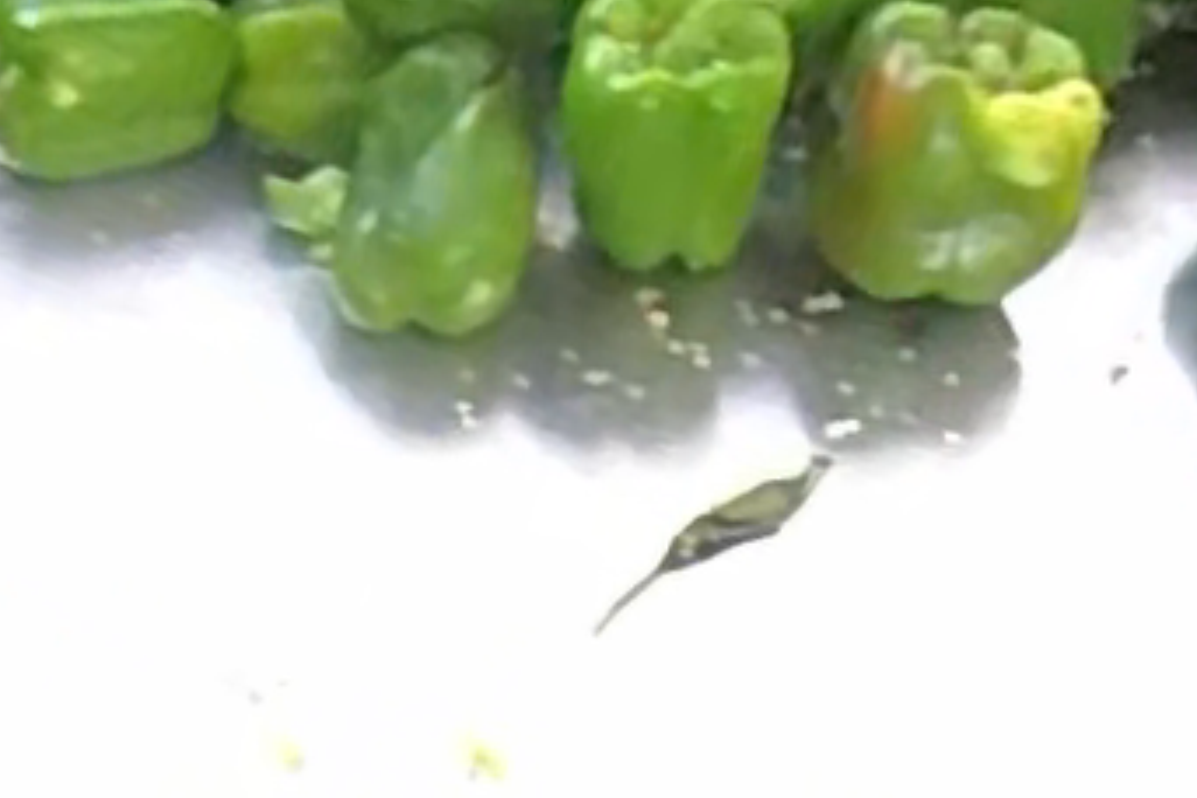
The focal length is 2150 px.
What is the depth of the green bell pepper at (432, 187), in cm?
76.5
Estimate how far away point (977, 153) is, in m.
0.73
